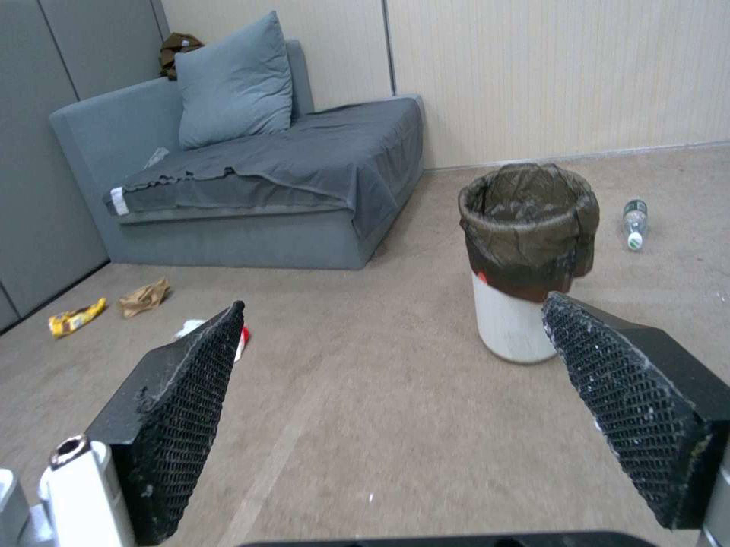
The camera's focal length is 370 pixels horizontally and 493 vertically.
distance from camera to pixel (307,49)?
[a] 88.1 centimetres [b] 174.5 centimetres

b

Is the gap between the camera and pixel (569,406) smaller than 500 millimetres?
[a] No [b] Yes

a

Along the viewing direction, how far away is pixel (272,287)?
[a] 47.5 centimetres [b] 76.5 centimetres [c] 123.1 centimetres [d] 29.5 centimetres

c

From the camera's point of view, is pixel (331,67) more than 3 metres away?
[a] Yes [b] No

b

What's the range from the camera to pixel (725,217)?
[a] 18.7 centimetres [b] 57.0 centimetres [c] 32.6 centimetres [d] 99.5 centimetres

d

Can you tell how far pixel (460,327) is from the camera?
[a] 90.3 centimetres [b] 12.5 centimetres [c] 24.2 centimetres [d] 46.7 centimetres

a

